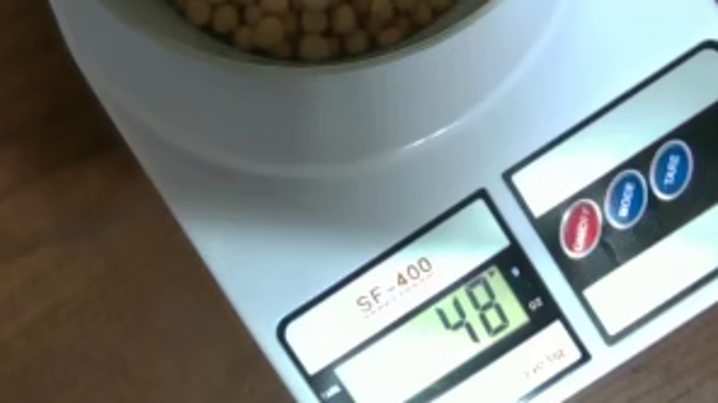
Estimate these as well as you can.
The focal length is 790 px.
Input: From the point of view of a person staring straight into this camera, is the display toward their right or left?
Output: Left
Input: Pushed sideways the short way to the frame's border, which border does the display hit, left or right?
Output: Right
